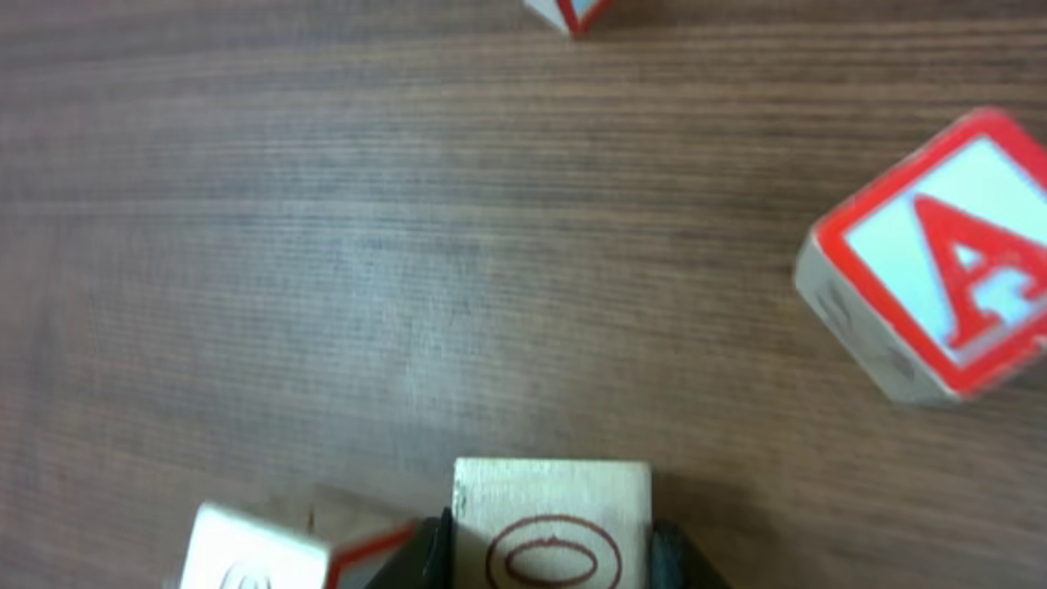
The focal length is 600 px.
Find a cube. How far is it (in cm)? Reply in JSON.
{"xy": [968, 259], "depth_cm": 7.9}
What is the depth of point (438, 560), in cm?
7.9
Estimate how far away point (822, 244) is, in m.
0.083
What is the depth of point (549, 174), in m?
0.132
